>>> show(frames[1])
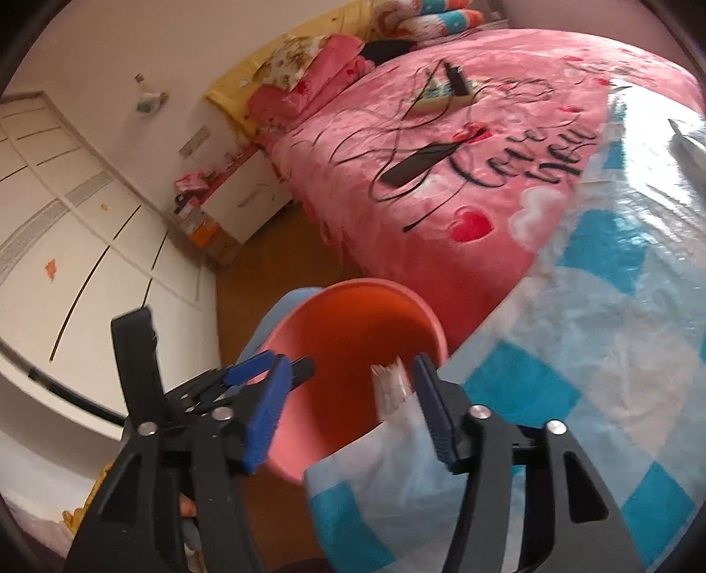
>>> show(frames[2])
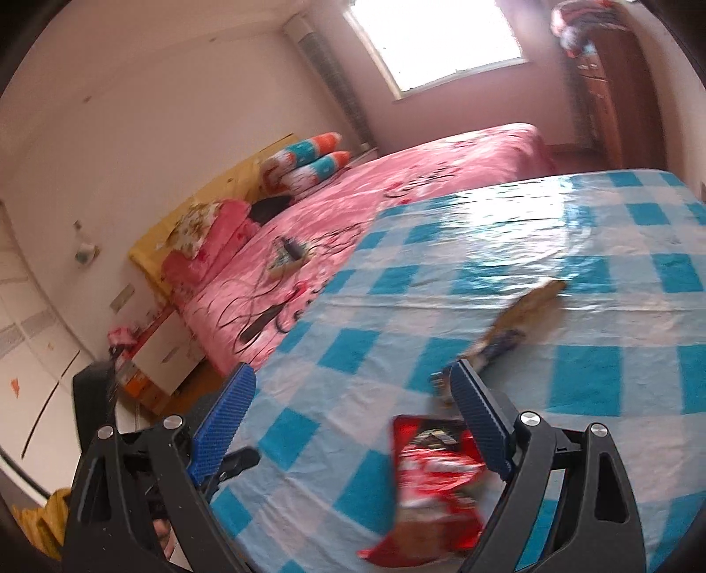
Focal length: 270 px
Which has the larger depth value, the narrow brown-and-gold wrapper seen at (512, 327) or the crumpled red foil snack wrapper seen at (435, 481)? Of the narrow brown-and-gold wrapper seen at (512, 327) and the crumpled red foil snack wrapper seen at (435, 481), the more distant from the viewpoint is the narrow brown-and-gold wrapper.
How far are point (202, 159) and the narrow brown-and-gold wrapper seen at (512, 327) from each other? Measured in 3D, the distance from point (202, 159) to the narrow brown-and-gold wrapper seen at (512, 327) is 2.503 m.
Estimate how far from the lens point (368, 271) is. The camera's distance to point (368, 271) comes out to 0.393 m.
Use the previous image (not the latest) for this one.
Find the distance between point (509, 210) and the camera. In camera coordinates, point (509, 210) has a depth of 0.257 m.
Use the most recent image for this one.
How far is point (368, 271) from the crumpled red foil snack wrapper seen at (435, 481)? The segment joining point (368, 271) and the crumpled red foil snack wrapper seen at (435, 481) has a length of 0.310 m.
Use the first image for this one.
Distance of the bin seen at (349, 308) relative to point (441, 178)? Point (441, 178) and the bin seen at (349, 308) are 0.230 m apart.
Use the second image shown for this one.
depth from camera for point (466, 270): The distance from the camera to point (466, 270) is 0.284 m.
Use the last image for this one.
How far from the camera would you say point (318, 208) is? In camera coordinates, point (318, 208) has a depth of 1.382 m.
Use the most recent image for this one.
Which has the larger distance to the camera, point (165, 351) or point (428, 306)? Seen from the camera, of point (165, 351) and point (428, 306) the further one is point (165, 351).
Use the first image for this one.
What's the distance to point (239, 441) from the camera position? The estimated depth of point (239, 441) from the camera is 0.066 m.
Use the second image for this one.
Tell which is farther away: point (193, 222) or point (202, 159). For point (193, 222) versus point (202, 159), the deeper object is point (202, 159).
